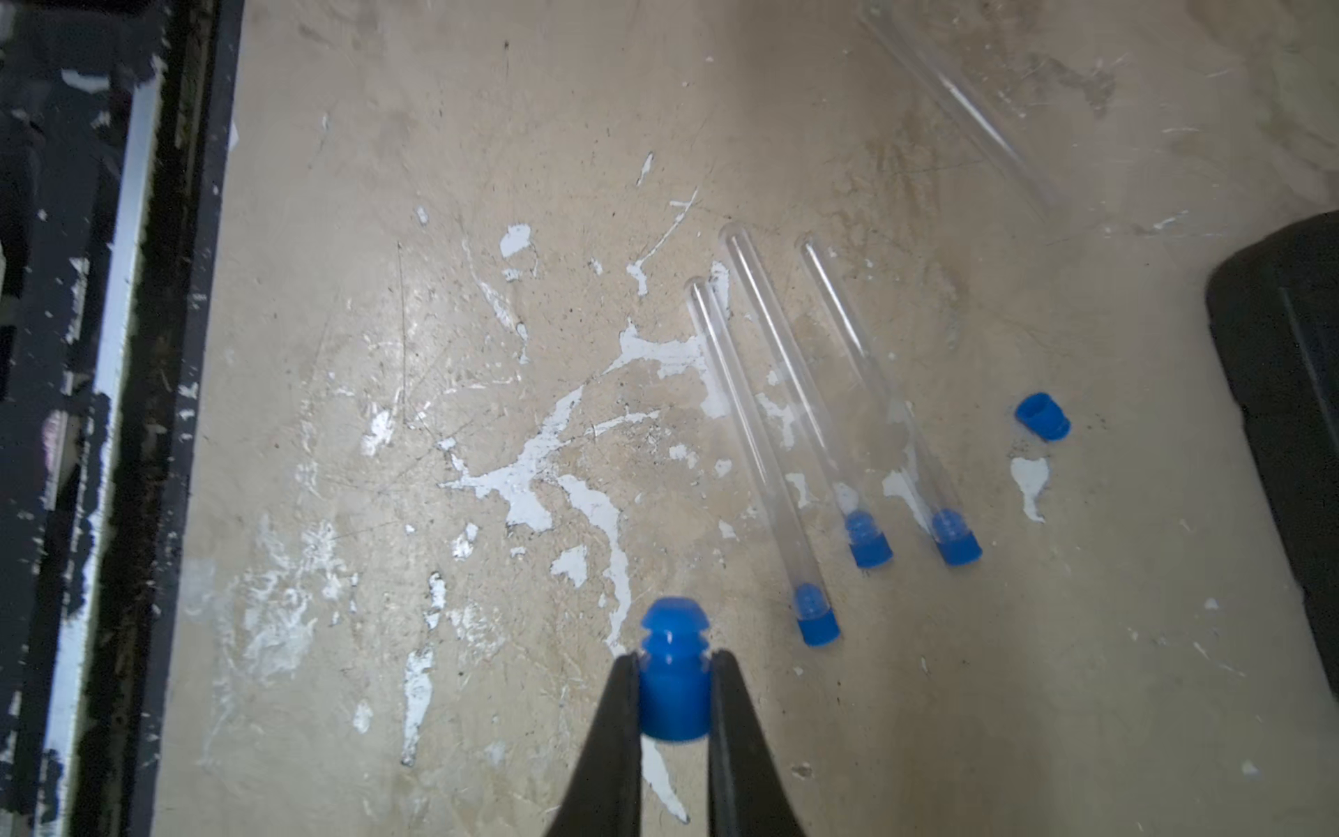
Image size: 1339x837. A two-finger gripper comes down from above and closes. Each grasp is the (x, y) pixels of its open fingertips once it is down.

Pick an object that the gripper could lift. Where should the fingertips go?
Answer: [[1013, 446], [1055, 398]]

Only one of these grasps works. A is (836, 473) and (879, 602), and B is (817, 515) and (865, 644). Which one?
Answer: A

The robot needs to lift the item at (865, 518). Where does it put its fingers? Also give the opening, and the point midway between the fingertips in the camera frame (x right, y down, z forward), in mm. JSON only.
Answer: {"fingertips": [[823, 551], [892, 522]], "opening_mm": 36, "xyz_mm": [88, 51, 216]}

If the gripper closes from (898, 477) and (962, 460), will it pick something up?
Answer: No

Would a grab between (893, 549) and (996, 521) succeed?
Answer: Yes

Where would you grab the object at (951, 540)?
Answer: [[911, 541], [978, 527]]

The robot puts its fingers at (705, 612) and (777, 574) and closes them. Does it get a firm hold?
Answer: No

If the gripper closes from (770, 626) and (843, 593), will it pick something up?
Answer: Yes

